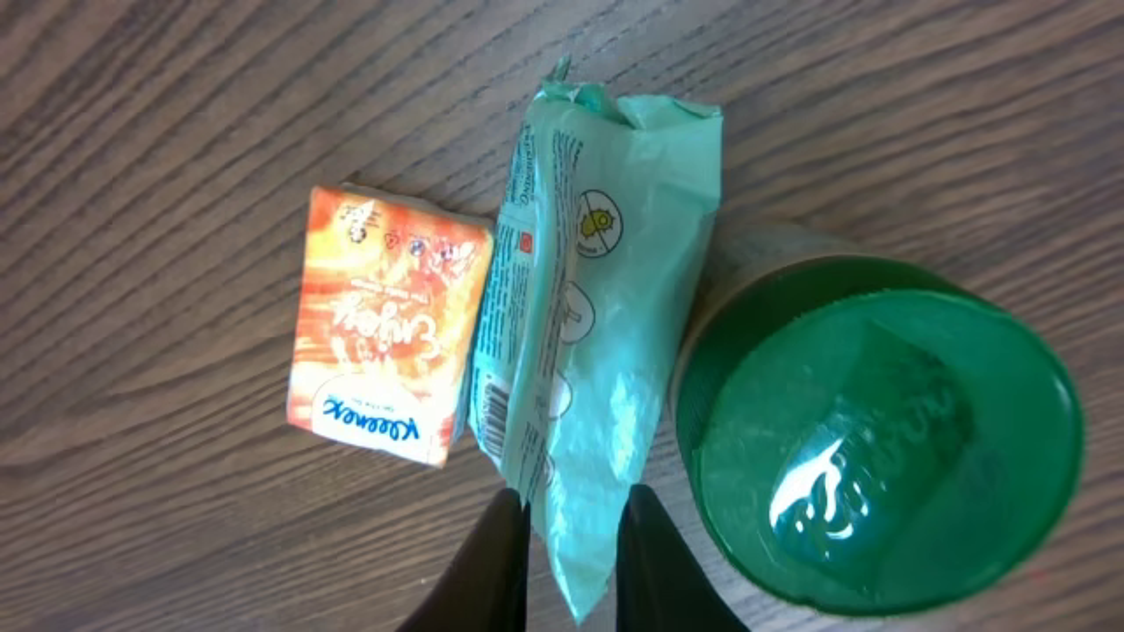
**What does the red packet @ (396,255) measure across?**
About 0.050 m

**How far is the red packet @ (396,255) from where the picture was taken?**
About 0.156 m

